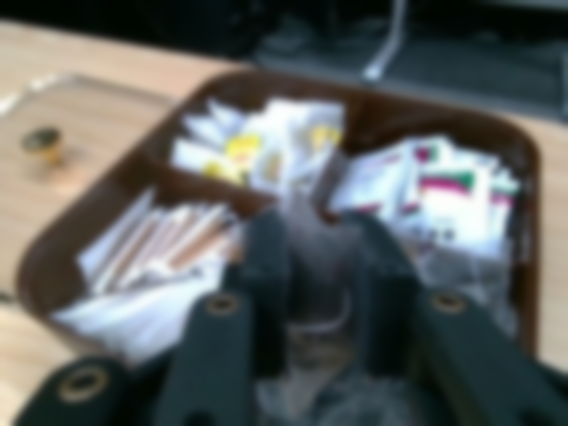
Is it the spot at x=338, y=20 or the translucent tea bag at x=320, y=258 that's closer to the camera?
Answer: translucent tea bag at x=320, y=258
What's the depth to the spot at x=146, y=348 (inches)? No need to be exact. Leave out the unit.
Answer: 7
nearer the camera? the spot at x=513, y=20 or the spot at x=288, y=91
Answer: spot at x=288, y=91
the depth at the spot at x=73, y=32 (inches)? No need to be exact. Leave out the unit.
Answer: 56
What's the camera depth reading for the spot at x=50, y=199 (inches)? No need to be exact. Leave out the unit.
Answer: 13
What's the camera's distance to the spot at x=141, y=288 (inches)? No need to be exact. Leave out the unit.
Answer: 8
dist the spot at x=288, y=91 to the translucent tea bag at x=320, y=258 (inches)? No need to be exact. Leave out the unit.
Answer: 11
